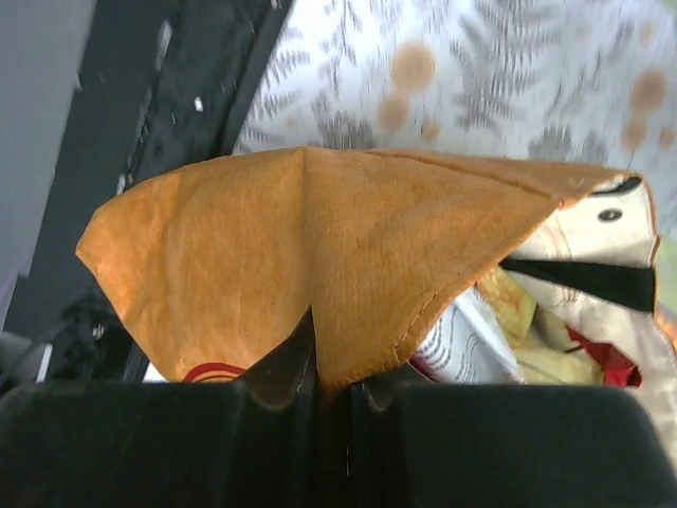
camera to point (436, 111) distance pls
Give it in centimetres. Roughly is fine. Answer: It's about 38 centimetres away.
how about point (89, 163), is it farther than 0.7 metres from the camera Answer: no
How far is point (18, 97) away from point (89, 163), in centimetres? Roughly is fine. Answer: It comes to 7 centimetres.
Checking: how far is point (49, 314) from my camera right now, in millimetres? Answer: Point (49, 314) sits about 395 millimetres away.
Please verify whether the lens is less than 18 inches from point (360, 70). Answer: yes
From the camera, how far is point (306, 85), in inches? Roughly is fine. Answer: Looks like 14 inches.
